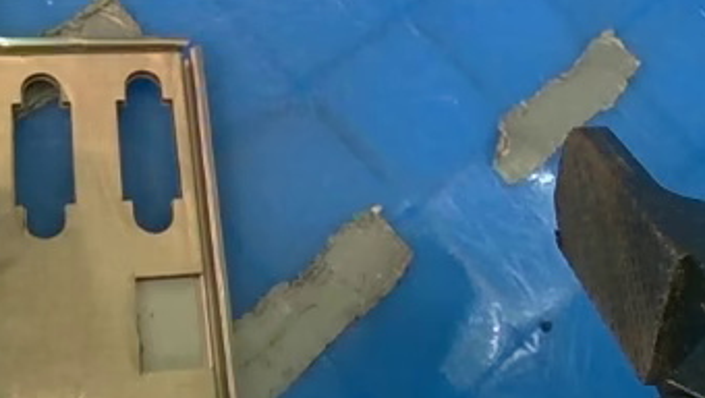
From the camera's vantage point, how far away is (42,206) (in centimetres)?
17.1

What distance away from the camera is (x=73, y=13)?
187 mm

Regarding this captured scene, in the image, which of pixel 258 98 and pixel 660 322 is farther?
pixel 258 98

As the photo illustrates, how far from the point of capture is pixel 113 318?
164 millimetres

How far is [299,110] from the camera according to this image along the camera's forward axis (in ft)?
0.640

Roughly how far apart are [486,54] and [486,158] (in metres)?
0.026

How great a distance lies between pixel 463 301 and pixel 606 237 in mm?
50

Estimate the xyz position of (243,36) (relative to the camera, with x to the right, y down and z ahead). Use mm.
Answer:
(-24, -36, 197)

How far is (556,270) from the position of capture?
199 millimetres

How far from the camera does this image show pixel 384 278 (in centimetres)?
18.7

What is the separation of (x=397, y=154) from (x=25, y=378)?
3.50 inches

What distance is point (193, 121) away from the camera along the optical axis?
183 millimetres

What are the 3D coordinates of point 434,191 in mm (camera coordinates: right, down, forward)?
(16, -2, 197)

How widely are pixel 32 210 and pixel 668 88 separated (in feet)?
0.488

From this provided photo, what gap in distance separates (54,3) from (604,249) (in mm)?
121

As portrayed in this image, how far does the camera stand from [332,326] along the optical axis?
0.593 ft

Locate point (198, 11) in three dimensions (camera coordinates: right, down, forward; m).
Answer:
(-0.035, -0.042, 0.196)

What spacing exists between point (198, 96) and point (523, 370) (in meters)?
0.084

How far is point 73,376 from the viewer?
0.158 metres

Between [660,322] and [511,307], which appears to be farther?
[511,307]
